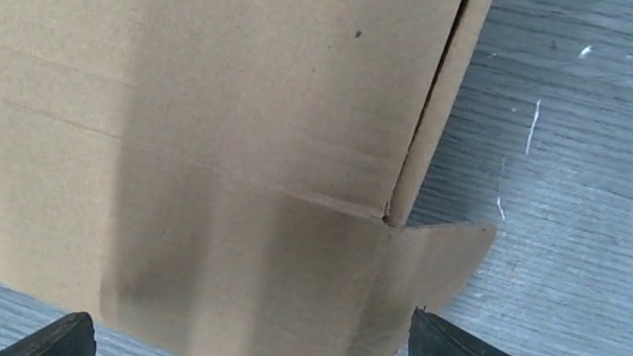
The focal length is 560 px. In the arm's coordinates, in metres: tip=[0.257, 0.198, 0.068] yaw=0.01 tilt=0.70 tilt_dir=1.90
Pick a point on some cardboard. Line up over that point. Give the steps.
Cardboard: at (163, 120)
Where the gripper would land: (245, 321)
Offset right in the picture: about -0.016 m
Offset up in the picture: about 0.052 m
Picture right, in the arm's axes = (cos(yaw), sin(yaw)) = (cos(0.01), sin(0.01)) = (1.000, 0.010)
Picture up, in the arm's axes = (-sin(yaw), cos(yaw)) = (-0.010, 1.000)
Move = offset right * picture right + offset up * picture up = -0.016 * (1.000, 0.010) + 0.052 * (-0.010, 1.000) = (-0.017, 0.052) m
New position = tip + move = (0.257, 0.198) + (-0.017, 0.052) = (0.240, 0.250) m
Distance to move = sqrt((-0.017)^2 + 0.052^2) = 0.055 m
Lined up already (within 0.02 m)? 0.055 >= 0.02, so no
